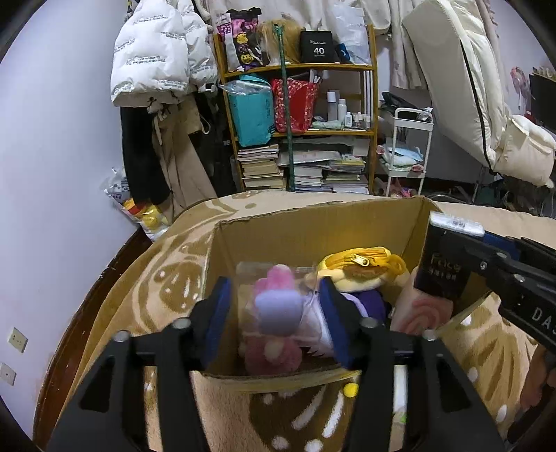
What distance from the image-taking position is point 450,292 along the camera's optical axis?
0.12m

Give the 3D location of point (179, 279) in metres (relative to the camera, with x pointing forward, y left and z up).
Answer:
(0.313, 0.154, -0.085)

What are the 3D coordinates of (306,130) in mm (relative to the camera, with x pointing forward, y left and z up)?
(909, -146, 442)

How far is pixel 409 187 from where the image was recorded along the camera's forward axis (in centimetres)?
114.0

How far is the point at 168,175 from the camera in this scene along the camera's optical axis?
0.91 meters

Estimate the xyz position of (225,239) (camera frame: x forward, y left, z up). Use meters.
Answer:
(0.215, 0.050, -0.013)

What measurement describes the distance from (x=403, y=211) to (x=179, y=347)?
25.1 cm

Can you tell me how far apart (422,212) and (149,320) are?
0.40 m

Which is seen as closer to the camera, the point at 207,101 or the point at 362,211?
the point at 362,211

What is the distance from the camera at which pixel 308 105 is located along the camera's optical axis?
84.0cm

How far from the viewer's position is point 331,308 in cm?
9.3

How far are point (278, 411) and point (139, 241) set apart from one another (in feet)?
3.97

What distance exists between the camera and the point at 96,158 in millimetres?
719

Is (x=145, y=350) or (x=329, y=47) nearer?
(x=145, y=350)

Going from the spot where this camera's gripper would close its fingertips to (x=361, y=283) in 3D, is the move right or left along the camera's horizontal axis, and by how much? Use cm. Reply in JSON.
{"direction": "right", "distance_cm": 8.9}

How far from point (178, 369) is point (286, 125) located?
3.006ft

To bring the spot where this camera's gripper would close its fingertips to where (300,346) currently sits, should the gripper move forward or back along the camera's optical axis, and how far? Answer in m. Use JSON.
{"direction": "forward", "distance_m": 0.037}

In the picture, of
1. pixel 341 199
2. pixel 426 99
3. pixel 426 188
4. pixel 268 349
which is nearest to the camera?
pixel 268 349

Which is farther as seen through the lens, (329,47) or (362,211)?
(329,47)

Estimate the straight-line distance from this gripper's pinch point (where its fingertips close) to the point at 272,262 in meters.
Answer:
0.11

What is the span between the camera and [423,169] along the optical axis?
2.467 feet

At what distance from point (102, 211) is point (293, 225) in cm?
104.5

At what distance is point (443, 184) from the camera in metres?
1.18

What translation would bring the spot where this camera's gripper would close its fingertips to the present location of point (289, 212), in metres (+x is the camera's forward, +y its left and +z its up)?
(0.075, -0.014, 0.048)

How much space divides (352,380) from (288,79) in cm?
99.0

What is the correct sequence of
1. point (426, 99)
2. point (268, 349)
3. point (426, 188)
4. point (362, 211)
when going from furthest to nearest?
point (426, 188) > point (426, 99) > point (362, 211) > point (268, 349)

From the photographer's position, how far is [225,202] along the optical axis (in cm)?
51.0
